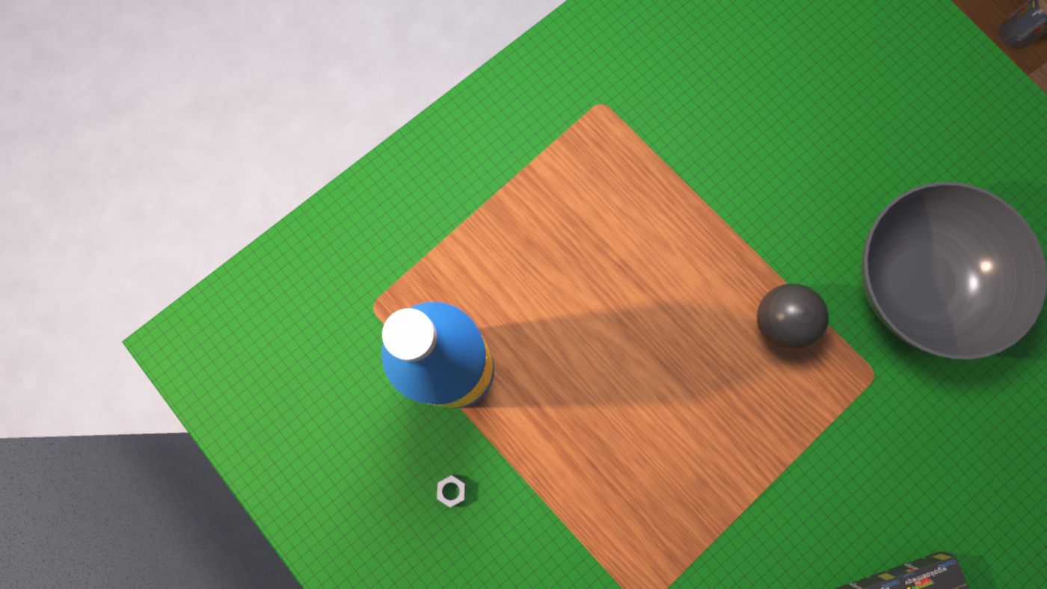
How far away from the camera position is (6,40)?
154.8cm

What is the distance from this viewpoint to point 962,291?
73.7 cm

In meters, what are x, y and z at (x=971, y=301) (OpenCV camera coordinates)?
(0.445, 0.007, 0.731)

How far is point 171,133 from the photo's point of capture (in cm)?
151.1

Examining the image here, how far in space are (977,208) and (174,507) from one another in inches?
39.40

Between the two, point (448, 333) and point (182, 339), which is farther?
point (182, 339)

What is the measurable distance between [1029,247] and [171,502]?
1029mm

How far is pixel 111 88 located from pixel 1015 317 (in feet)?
5.339

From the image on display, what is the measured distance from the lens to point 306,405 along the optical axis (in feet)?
2.383

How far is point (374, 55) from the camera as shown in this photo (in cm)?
153.8

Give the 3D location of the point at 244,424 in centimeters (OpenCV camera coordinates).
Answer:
(-27.5, 12.8, 72.4)

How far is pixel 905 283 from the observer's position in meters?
0.740

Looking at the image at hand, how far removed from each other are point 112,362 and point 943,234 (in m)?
1.418

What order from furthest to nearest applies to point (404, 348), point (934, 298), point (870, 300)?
1. point (934, 298)
2. point (870, 300)
3. point (404, 348)

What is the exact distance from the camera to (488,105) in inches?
30.68

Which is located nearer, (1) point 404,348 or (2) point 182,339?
(1) point 404,348

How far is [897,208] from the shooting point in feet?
2.338
